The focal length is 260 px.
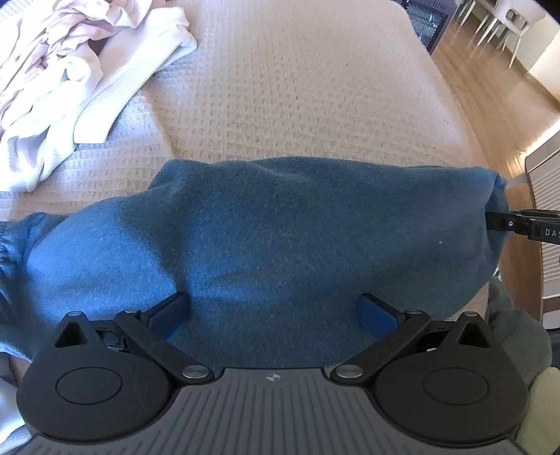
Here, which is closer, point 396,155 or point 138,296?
point 138,296

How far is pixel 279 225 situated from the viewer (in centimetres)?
15.0

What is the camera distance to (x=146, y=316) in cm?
9.7

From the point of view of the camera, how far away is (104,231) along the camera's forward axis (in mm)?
125

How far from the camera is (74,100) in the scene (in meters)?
0.152

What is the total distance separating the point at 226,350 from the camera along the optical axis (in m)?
0.136

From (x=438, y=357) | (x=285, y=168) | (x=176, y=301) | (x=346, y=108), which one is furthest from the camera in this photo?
(x=346, y=108)

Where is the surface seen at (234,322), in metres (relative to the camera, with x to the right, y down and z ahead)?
(-0.024, 0.048, 0.141)

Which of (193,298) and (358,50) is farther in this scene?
(358,50)

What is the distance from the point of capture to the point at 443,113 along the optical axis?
22.6 centimetres

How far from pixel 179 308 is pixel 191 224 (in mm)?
46

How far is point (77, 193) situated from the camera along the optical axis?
16.9 cm

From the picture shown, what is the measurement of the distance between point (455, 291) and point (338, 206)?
11.8cm

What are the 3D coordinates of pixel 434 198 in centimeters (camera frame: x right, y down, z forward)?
(12.1, -3.0, 17.3)

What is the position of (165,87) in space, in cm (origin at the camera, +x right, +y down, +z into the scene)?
(-10.3, -13.9, 19.7)

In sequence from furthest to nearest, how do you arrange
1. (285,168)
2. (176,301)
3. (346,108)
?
(346,108) > (285,168) > (176,301)

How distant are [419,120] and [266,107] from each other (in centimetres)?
15.4

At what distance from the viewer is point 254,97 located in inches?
7.75

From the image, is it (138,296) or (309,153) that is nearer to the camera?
(138,296)

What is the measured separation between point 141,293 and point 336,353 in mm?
118

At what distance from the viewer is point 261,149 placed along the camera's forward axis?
186mm

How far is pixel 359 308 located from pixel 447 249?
0.310ft

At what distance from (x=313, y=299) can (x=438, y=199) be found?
0.125 meters
